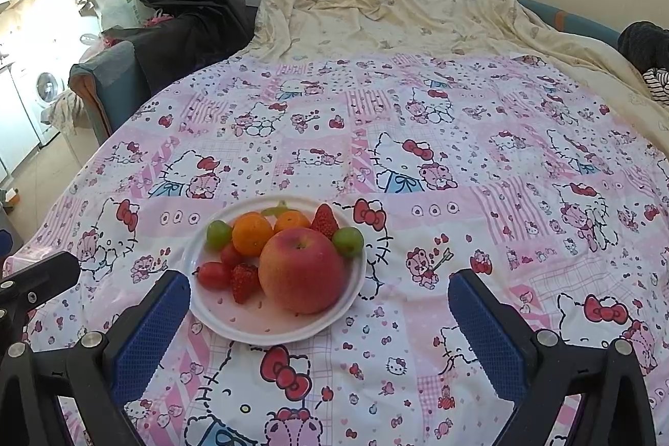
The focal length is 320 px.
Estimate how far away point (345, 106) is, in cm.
59.4
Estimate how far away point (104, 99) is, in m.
0.52
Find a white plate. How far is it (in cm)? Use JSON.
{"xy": [255, 321], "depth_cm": 28.6}
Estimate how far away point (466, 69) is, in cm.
74.2
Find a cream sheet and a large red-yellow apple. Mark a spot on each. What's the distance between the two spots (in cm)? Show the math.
Cream sheet: pixel (440, 15), depth ≈ 116.5 cm
Large red-yellow apple: pixel (301, 271), depth ≈ 26.4 cm
Offset across the image ≈ 97.8 cm
Depth offset = 116.5 − 26.4 = 90.1 cm
Total distance = √(offset across the image² + depth offset²) = √(97.8² + 90.1²) = 133.0 cm
